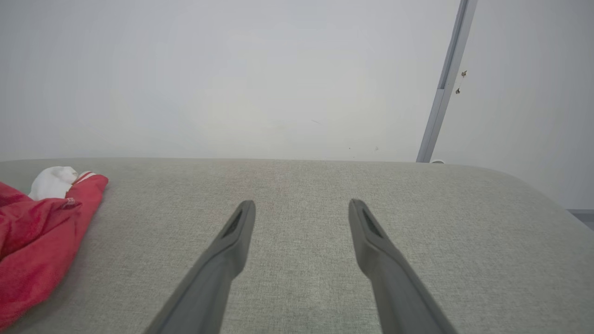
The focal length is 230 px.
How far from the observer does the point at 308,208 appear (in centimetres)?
26.1

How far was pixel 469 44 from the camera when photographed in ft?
1.574

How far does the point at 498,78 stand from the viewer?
516mm

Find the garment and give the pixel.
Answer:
(32, 223)

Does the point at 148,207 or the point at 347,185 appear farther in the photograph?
the point at 347,185

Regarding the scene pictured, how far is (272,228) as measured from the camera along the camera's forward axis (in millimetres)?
233

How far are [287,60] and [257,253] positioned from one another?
41.1cm

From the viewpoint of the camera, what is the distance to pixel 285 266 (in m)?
0.196

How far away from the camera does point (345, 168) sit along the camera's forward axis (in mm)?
360

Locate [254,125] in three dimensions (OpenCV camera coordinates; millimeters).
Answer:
(-102, -139, 534)

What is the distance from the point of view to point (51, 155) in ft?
1.872

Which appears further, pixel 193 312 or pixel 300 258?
pixel 300 258

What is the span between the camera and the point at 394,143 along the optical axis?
553mm

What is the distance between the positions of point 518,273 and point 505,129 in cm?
55.9

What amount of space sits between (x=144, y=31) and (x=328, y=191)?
0.486 m

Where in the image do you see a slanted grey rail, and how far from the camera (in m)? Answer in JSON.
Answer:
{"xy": [443, 84], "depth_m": 0.518}

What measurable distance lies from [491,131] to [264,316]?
71.0 cm

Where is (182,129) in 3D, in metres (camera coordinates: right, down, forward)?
(-0.274, -0.133, 0.537)

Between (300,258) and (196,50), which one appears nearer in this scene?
(300,258)
